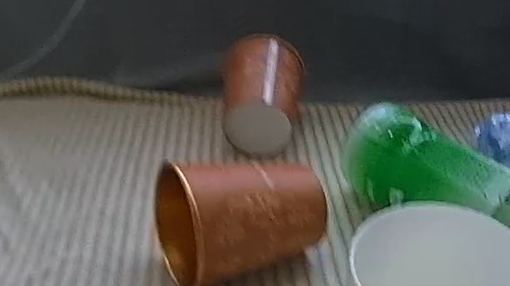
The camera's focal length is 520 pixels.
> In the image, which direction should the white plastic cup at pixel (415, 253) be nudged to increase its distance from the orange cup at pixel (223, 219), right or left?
right
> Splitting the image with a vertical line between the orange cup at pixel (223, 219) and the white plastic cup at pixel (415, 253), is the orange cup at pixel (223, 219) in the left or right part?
left
